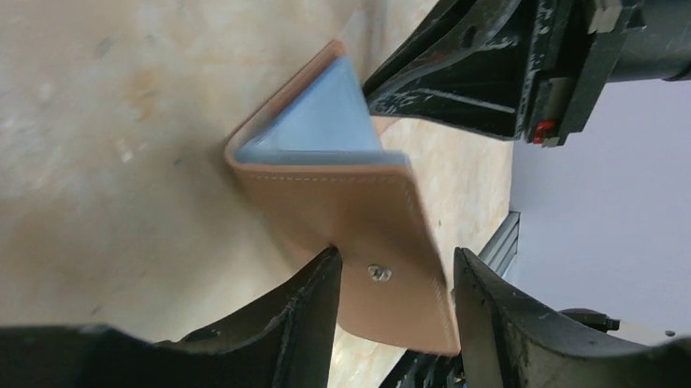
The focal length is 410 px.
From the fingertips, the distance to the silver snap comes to 0.8 cm.
